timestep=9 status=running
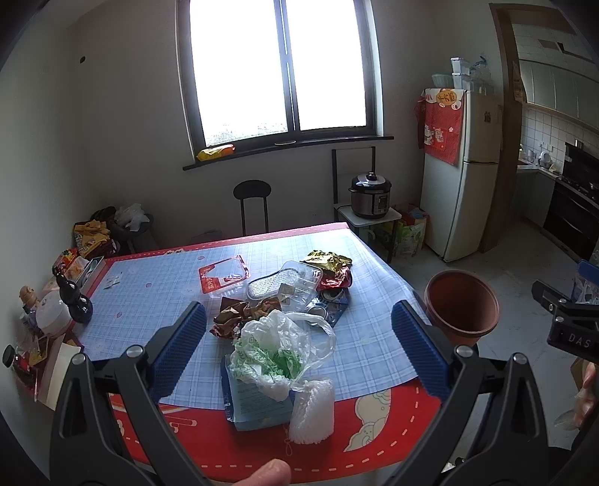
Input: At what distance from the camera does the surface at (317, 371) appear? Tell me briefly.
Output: That's 41.2 centimetres.
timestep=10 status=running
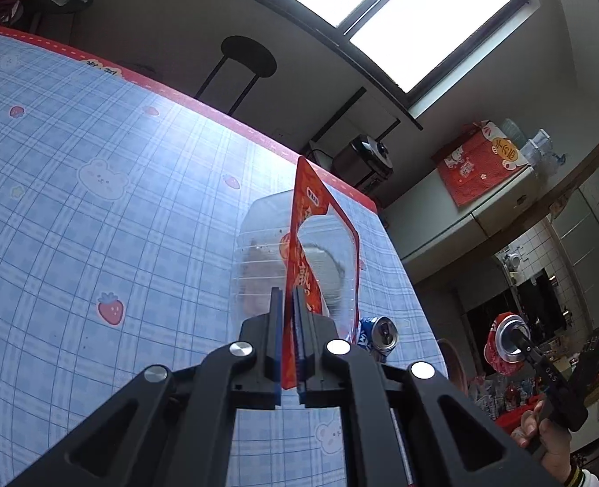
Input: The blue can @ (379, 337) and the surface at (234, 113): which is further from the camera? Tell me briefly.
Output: The surface at (234, 113) is the more distant one.
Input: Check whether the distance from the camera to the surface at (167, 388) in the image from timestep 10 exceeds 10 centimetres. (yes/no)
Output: No.
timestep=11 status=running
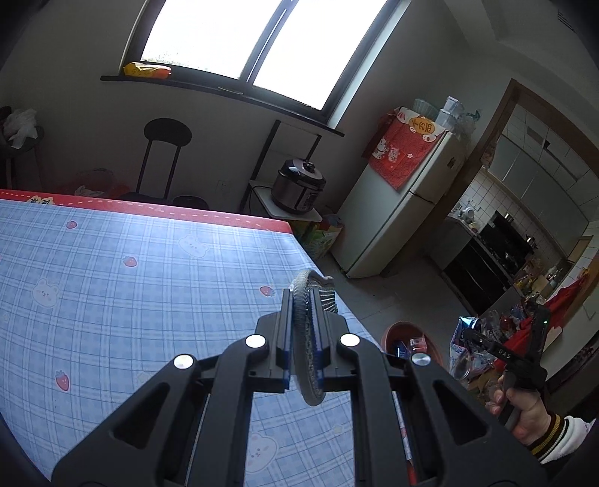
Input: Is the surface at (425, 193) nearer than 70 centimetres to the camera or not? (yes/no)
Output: No.
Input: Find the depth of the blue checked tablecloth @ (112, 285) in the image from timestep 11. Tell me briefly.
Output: It's roughly 28.6 centimetres from the lens.
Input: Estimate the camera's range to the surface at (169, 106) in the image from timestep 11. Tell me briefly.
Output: Close to 88.4 centimetres.
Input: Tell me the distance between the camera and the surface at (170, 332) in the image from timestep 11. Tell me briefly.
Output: Approximately 29.0 centimetres.
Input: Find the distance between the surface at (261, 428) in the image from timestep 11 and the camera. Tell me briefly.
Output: 23.8 centimetres.
